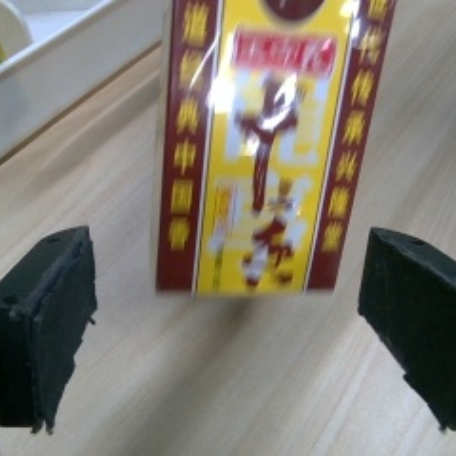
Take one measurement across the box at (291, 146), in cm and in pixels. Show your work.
True size ≈ 6.0 cm
Edges: (160, 140), (363, 150)
Apparent size = √((363 − 160)² + (150 − 140)²) = 203 px
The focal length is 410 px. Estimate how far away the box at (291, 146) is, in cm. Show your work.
Distance from the camera = focal length × true size ÷ apparent size = 410 × 6.0 ÷ 203 = 12.1 cm
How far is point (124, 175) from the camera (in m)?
0.202
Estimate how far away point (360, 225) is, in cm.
19.7
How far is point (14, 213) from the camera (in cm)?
18.7
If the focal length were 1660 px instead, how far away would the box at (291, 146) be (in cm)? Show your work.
Distance from the camera = focal length × true size ÷ apparent size = 1660 × 6.0 ÷ 203 = 49.1 cm
